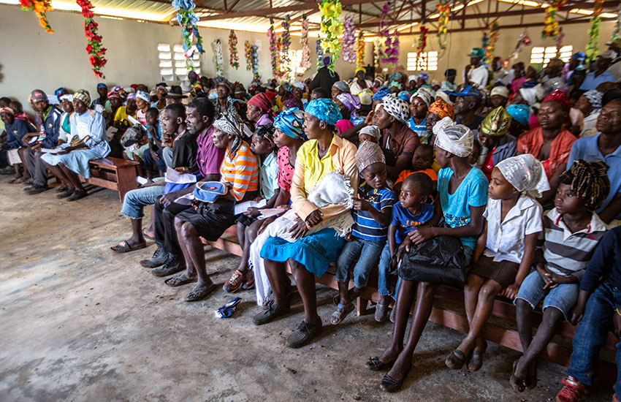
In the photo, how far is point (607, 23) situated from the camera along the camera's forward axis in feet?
57.0

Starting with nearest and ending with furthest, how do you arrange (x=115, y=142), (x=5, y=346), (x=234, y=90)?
(x=5, y=346) → (x=115, y=142) → (x=234, y=90)

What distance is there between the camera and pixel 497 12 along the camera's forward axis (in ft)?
54.5

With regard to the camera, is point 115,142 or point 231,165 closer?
point 231,165

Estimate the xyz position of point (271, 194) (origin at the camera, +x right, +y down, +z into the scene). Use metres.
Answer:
(-0.36, -0.06, 3.50)

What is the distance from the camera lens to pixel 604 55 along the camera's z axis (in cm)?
800

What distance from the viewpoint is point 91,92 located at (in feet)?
37.4

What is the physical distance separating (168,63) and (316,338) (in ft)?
43.8

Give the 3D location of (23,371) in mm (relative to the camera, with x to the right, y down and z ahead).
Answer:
(-1860, 1104, 2490)

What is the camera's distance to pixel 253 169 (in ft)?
11.1

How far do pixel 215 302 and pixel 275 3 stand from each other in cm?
1376

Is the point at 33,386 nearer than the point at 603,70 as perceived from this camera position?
Yes

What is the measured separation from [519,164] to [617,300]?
0.84 metres

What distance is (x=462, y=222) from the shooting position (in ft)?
8.20

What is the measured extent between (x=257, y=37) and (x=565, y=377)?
17593mm

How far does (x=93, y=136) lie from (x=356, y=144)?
14.3 feet

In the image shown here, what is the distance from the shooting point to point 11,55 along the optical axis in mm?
9438

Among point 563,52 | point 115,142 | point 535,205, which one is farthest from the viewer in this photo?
point 563,52

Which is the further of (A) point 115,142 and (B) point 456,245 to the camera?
(A) point 115,142

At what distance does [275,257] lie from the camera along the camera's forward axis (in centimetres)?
272

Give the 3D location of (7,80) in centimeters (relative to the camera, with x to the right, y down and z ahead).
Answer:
(-739, -293, 940)

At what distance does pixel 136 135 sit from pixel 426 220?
5.01 metres

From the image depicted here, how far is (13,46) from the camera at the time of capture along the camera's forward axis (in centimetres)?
945
